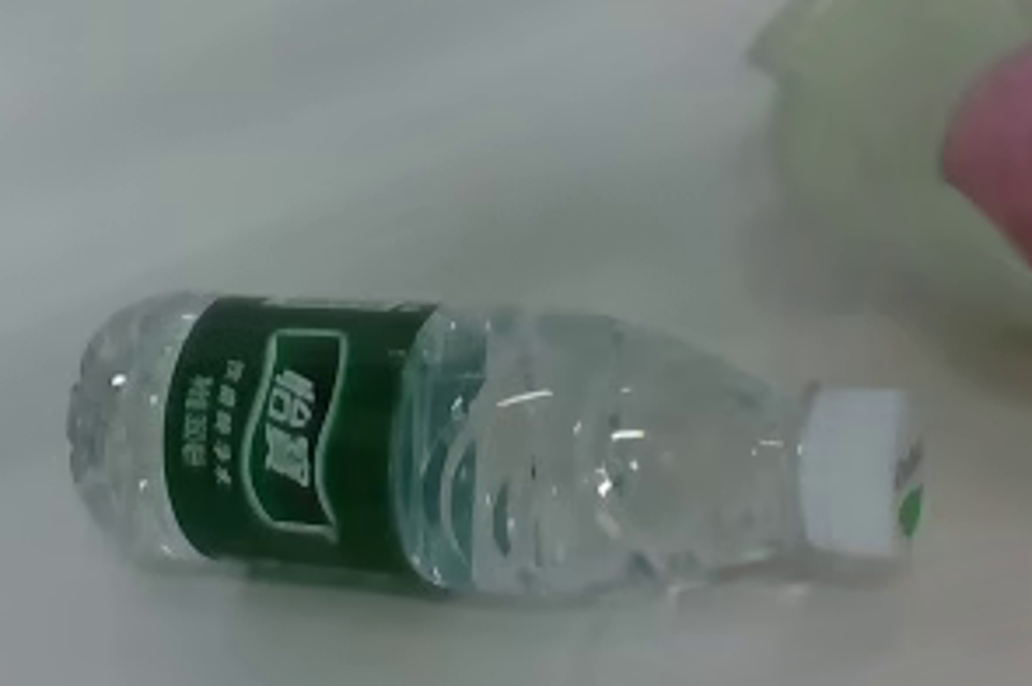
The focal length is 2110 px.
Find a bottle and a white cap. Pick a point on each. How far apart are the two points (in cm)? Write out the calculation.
Bottle: pixel (502, 453), depth ≈ 42.0 cm
White cap: pixel (858, 432), depth ≈ 40.2 cm
Difference across the image ≈ 6.6 cm
Depth difference = 42.0 - 40.2 = 1.8 cm
Straight-line distance = √(difference across the image² + depth difference²) = √(6.6² + 1.8²) = 6.8 cm
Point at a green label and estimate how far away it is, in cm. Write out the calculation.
Position in the image: (285, 383)
Edges: (283, 563), (304, 301)
Size in the image = √((304 - 283)² + (563 - 301)²) = 263 px
Physical size ≈ 5.5 cm
Depth = focal length × physical size / size in the image = 2110 × 5.5 / 263 = 44.1 cm
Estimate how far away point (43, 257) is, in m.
0.637
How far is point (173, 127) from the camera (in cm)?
69.5
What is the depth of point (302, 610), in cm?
46.4
